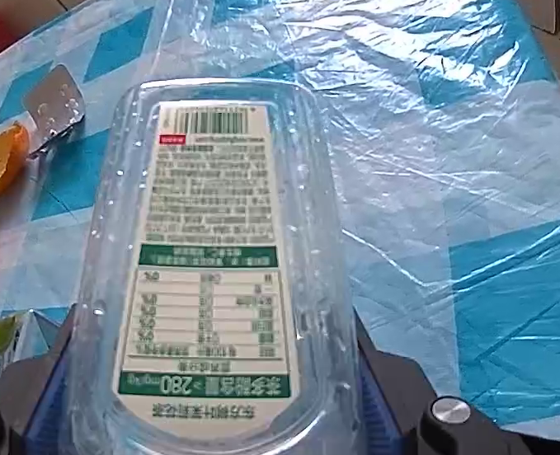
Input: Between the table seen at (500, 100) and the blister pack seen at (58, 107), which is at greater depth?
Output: the blister pack
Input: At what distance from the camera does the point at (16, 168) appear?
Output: 29.4 cm
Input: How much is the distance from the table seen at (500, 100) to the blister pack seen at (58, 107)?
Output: 27.7 cm
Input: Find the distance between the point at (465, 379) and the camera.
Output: 12.9 cm
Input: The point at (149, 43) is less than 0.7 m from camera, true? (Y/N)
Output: Y
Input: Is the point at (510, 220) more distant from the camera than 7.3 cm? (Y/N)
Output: Y
